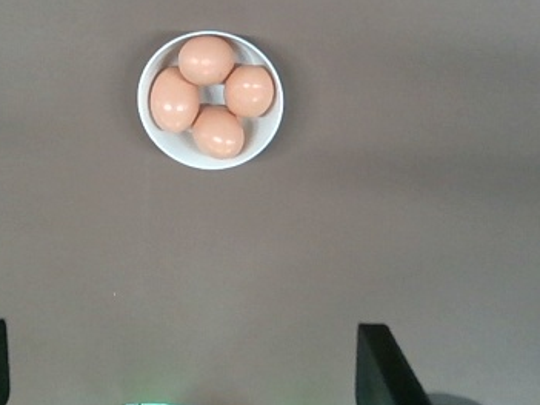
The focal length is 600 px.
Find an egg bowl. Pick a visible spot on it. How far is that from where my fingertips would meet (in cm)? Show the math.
Where the fingertips would meet: pixel (187, 336), depth ≈ 16.4 cm
Egg bowl: pixel (177, 147), depth ≈ 51.2 cm
Forward = object depth − fingertip depth = 51.2 − 16.4 = 34.8 cm
Right of the fingertips ≈ -3.1 cm
Down from the fingertips ≈ -3.6 cm
Total distance = √(forward² + right² + down²) = √(34.8² + (-3.1)² + (-3.6)²) = 35.1 cm
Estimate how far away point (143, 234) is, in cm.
58.7
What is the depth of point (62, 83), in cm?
53.7
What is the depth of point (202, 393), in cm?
65.5
